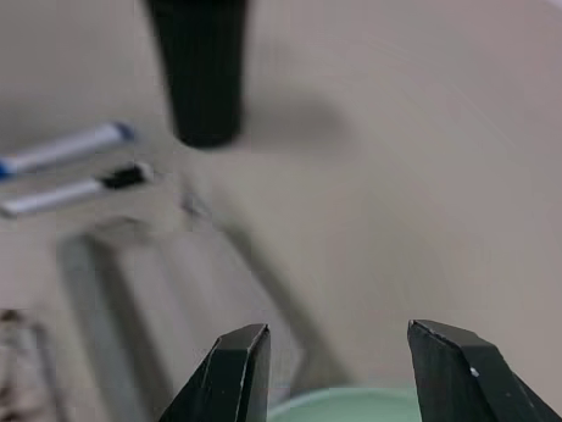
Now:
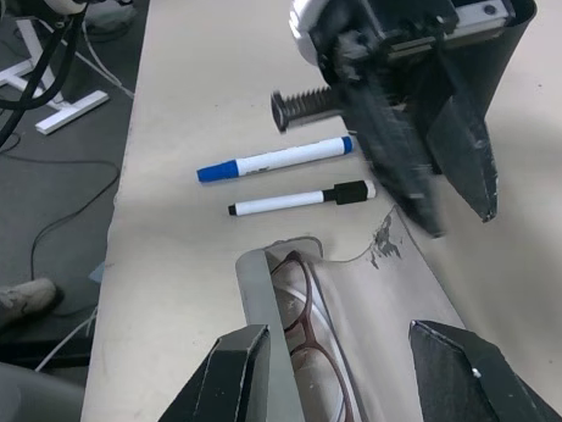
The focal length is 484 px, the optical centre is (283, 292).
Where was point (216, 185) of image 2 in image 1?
out of view
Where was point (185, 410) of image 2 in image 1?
on the gripper
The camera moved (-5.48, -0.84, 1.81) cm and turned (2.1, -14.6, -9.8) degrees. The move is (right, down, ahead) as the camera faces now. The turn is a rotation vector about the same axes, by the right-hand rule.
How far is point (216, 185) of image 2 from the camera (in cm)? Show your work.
In image 1: out of view, so can't triangulate
Depth ≈ 36.4 cm
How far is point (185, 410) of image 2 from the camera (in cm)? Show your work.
In image 1: it moves with the camera, so can't triangulate
Depth ≈ 6.9 cm
